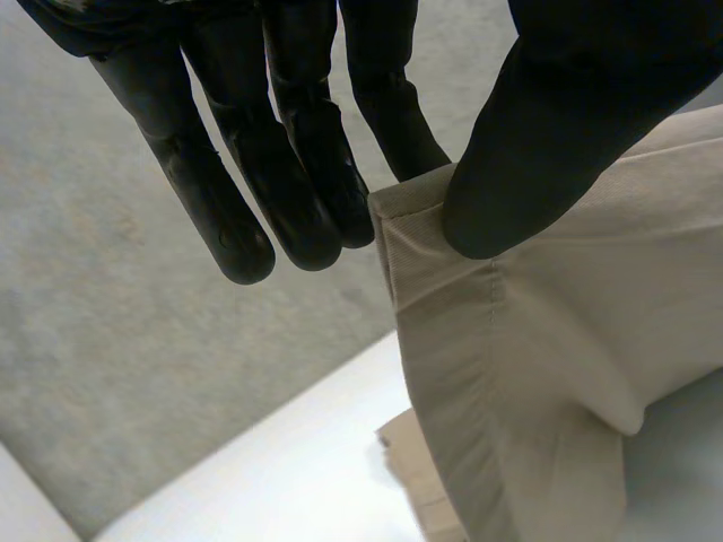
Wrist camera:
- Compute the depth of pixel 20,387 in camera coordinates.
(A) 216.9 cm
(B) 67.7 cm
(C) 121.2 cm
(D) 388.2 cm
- (B)
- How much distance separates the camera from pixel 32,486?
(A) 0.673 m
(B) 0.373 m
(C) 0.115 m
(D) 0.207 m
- (A)
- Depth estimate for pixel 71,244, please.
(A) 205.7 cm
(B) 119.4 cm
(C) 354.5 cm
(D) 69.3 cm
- (D)
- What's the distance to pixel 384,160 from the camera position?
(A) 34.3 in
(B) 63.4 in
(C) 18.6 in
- (A)
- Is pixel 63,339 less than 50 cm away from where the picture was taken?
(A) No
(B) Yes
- (A)
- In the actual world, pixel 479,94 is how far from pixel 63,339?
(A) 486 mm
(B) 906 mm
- (B)
